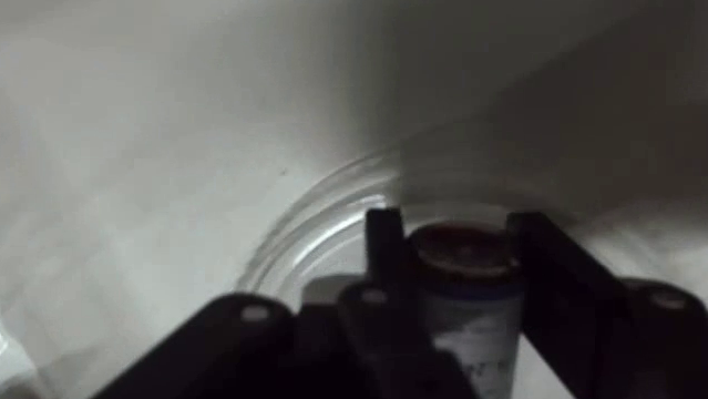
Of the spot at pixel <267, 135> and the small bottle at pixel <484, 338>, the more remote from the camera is the spot at pixel <267, 135>.
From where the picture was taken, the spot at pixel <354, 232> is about 20 cm away.
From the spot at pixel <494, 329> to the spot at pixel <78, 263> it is 11 cm.
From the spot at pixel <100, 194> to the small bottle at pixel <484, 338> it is 11 cm.
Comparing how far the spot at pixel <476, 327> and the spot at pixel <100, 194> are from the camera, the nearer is the spot at pixel <476, 327>.
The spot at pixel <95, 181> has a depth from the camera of 20 cm.
